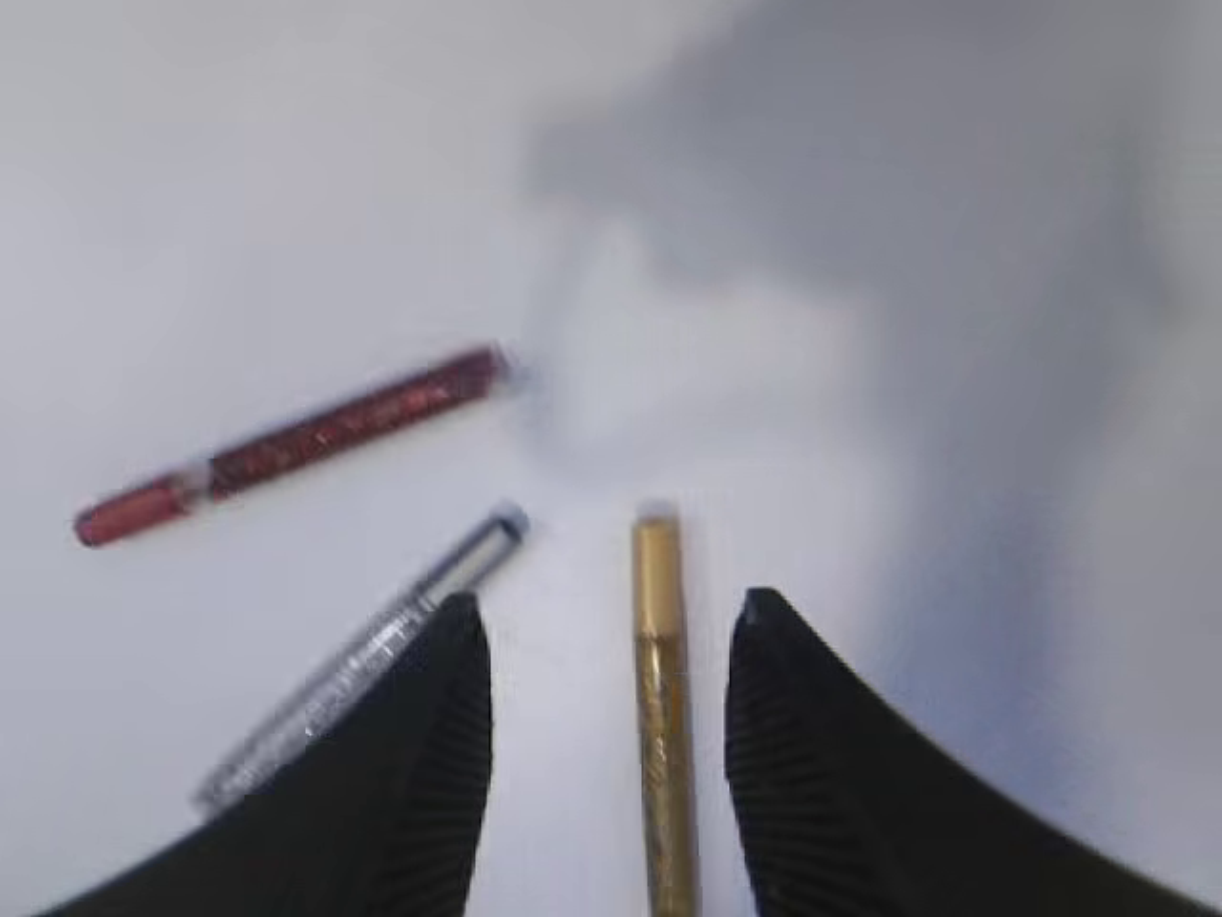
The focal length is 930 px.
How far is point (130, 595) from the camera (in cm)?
28.6
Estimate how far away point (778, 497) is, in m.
0.265
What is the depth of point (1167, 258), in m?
0.250
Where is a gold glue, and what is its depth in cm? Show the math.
Position in the image: (663, 726)
Edge pixels: (639, 716), (688, 713)
Size in the image = √((688 - 639)² + (716 - 713)²) = 49 px
Physical size ≈ 1.4 cm
Distance from the camera = focal length · physical size / size in the image = 930 · 1.4 / 49 = 26.6 cm
